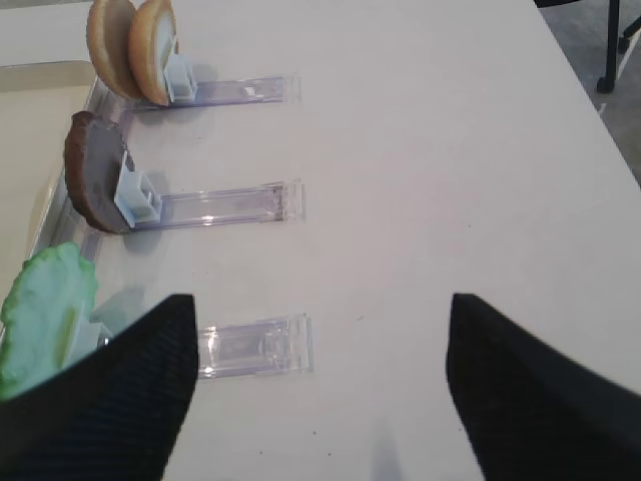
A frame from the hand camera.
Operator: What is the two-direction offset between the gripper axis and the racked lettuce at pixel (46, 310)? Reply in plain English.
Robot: It's 14.6 centimeters to the left and 7.1 centimeters down in the gripper's frame.
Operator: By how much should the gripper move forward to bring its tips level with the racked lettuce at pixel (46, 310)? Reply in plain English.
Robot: 12.4 centimeters forward.
